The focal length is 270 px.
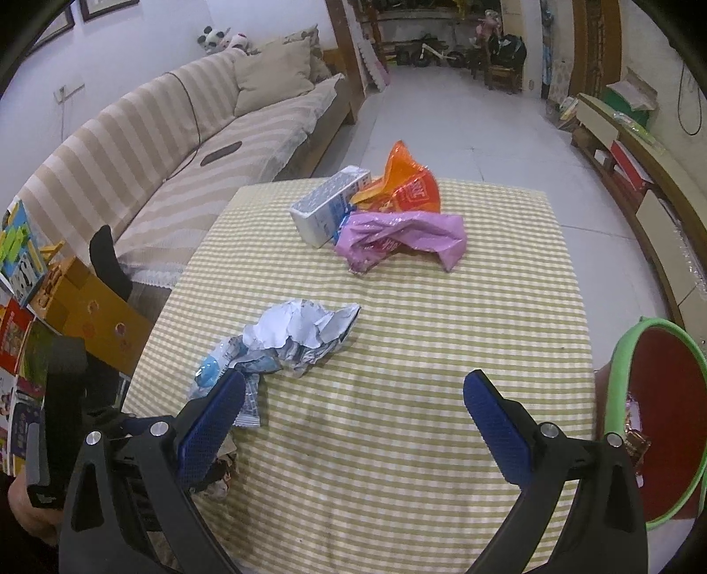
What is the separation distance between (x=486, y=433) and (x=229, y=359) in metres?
0.196

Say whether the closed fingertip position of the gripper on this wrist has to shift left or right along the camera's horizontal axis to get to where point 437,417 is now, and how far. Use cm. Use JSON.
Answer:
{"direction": "right", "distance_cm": 6.6}

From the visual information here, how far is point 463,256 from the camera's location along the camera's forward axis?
28.2cm

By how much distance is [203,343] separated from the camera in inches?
11.06

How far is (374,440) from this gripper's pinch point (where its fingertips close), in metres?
0.105

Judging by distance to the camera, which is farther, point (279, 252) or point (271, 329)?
point (279, 252)

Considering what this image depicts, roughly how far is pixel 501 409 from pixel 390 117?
6.604 feet

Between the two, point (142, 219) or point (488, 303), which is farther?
point (142, 219)

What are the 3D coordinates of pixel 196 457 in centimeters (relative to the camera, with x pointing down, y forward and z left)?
(5.0, 6.3, 4.9)

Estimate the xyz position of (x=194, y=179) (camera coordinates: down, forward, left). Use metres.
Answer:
(-0.391, 0.721, 0.528)

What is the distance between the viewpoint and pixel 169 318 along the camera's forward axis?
1.017 feet

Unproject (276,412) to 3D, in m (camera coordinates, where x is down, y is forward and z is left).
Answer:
(0.105, 0.224, 0.071)

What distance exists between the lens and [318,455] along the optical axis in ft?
0.648

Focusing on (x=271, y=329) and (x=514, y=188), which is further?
(x=514, y=188)

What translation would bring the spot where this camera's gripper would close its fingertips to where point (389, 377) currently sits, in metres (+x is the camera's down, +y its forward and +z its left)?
(0.032, 0.096, -0.029)

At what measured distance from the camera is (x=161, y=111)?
71.9 cm

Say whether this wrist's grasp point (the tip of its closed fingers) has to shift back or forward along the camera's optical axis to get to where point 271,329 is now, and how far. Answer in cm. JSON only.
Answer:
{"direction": "forward", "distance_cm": 8.8}

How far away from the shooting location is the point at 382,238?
10.68 inches

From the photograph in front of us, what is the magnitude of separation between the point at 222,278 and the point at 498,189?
0.407m

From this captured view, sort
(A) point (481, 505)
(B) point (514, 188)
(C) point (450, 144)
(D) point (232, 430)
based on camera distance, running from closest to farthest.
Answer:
(A) point (481, 505)
(D) point (232, 430)
(B) point (514, 188)
(C) point (450, 144)

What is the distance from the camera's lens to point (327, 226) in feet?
1.018

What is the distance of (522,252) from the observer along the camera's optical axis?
0.880 ft

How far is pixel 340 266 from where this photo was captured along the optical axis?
0.304m

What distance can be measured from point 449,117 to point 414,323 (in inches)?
73.80

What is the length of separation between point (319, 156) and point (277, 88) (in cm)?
51.7

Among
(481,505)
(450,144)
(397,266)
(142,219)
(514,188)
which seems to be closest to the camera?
(481,505)

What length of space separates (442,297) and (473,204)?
0.515 feet
